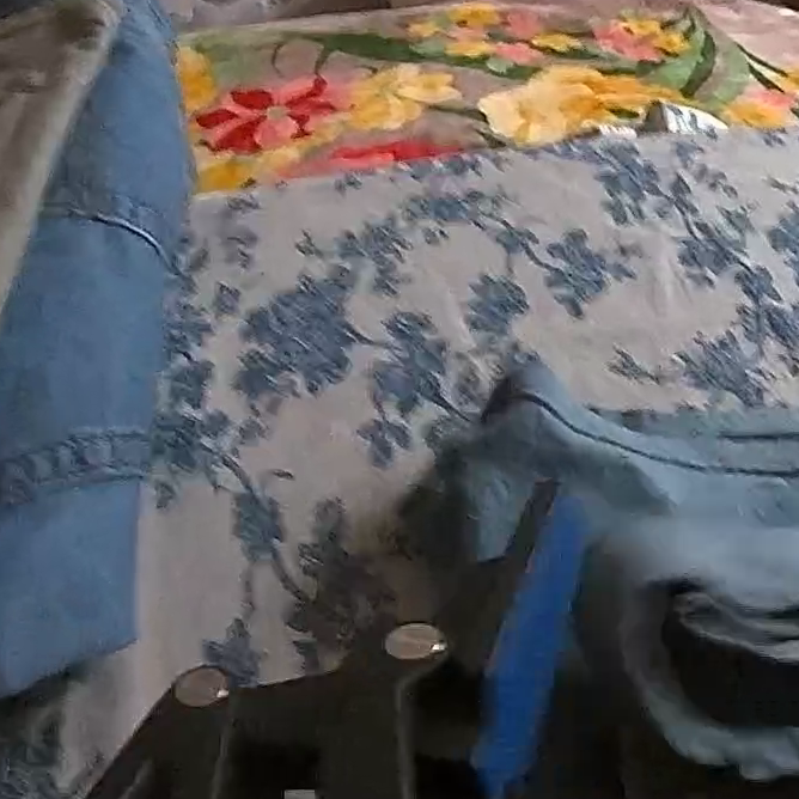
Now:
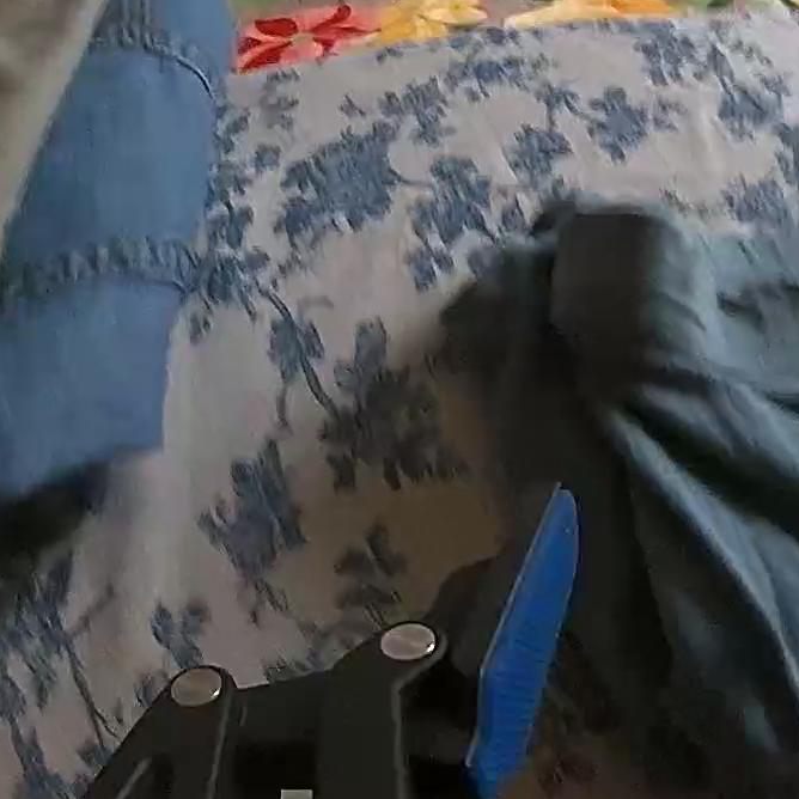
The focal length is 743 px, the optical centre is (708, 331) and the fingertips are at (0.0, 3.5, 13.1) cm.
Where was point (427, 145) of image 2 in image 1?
[384, 296]
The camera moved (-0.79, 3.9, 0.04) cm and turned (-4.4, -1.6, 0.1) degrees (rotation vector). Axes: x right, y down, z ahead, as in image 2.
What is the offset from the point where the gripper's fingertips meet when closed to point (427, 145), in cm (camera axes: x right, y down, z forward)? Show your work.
Same point in image 1: (384, 296)
Lens distortion: too large to triangulate
Estimated depth ≈ 27.0 cm
Right of the camera ≈ -11.0 cm
Down from the camera ≈ -7.3 cm
From the fingertips = (right, down, depth) - fingertips = (-11.0, -7.3, 27.0) - (0.0, 3.5, 13.1) = (-11.0, -10.8, 13.9) cm
Would the fingertips close on that exact spot? no
